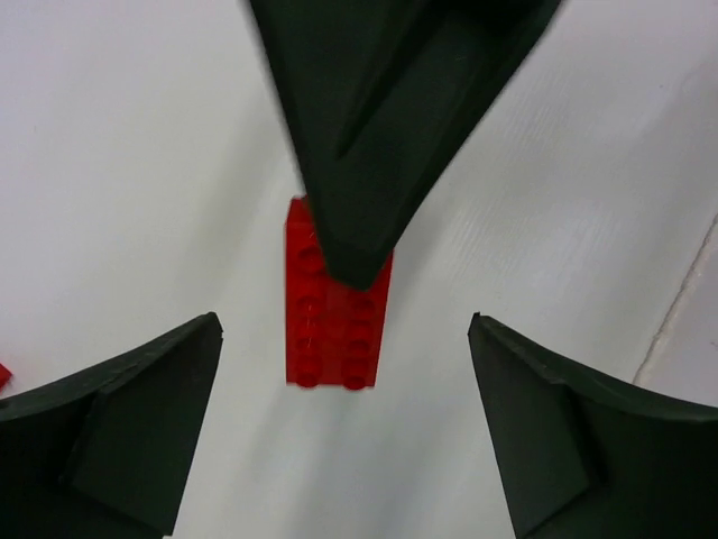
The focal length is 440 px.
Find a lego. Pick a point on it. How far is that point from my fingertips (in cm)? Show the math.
Where the fingertips would meet: pixel (343, 324), depth: about 14.9 cm
Lego: pixel (334, 320), depth: about 13.4 cm
Ahead = object depth - fingertip depth = 13.4 - 14.9 = -1.5 cm
Right of the fingertips: about -0.2 cm
Down from the fingertips: about -0.3 cm
Total distance = sqrt(ahead^2 + right^2 + down^2) = sqrt((-1.5)^2 + (-0.2)^2 + (-0.3)^2) = 1.5 cm
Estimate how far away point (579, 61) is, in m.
0.340
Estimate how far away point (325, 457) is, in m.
0.357
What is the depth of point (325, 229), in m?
0.111
